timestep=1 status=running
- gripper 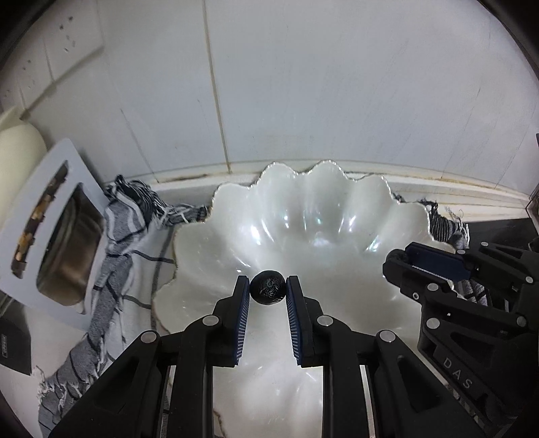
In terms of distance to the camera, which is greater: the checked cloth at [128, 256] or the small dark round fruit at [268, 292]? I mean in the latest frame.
The checked cloth
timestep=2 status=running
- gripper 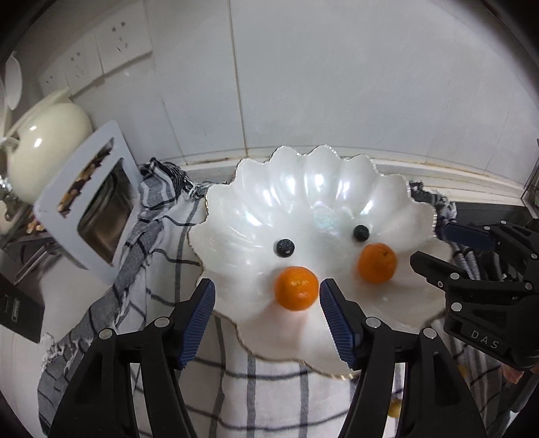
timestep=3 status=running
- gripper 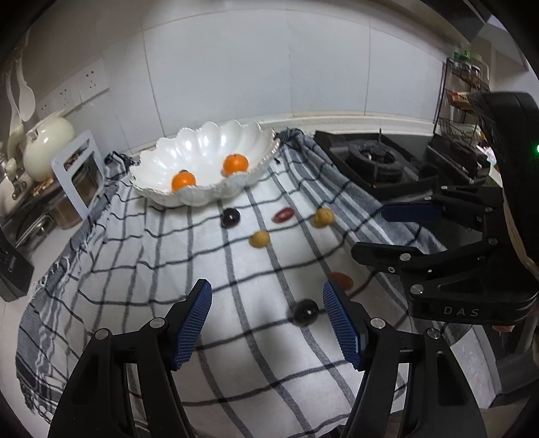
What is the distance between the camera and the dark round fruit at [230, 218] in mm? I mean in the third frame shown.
About 283 millimetres
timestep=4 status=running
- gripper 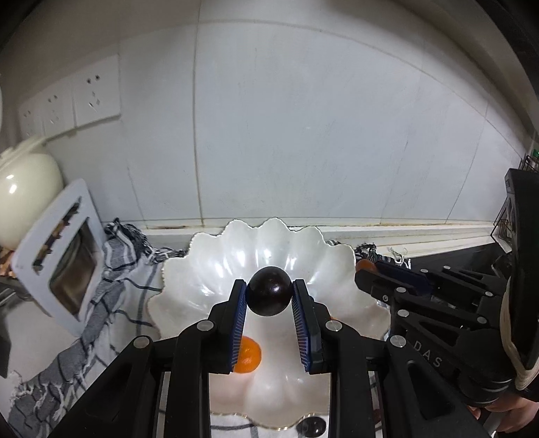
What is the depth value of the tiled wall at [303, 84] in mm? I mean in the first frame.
About 161 millimetres
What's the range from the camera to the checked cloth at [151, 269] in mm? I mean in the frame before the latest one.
About 245 millimetres
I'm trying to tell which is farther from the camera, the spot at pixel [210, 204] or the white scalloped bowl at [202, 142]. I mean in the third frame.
The white scalloped bowl at [202, 142]
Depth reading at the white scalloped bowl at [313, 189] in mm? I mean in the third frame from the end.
About 291 millimetres
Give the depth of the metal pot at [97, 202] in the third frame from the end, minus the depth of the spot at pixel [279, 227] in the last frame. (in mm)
-130 millimetres
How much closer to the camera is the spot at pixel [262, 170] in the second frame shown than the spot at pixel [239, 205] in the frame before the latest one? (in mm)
57 millimetres
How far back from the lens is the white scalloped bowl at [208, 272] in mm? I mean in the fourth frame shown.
About 284 millimetres
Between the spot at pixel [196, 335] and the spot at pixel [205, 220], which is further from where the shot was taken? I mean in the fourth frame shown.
The spot at pixel [205, 220]
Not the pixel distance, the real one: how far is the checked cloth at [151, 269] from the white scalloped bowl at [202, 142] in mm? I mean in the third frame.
About 325 millimetres
